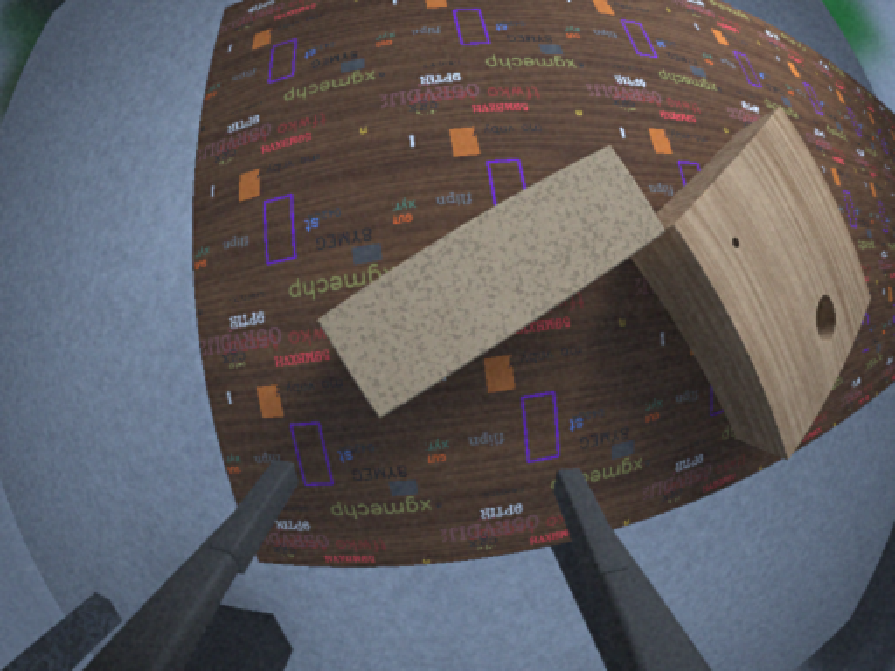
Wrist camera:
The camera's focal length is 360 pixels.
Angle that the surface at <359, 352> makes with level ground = 0°
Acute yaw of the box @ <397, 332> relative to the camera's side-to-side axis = 32°
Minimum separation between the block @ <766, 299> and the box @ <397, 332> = 18 millimeters
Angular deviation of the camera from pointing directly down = 2°
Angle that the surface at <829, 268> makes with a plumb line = 90°
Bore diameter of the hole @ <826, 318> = 35 millimeters
